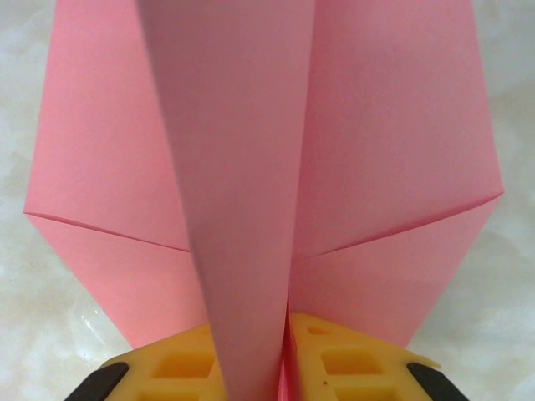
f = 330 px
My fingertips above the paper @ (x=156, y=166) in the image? no
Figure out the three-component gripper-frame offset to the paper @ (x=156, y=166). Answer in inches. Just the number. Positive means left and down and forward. (1.1, -1.8, 0.3)
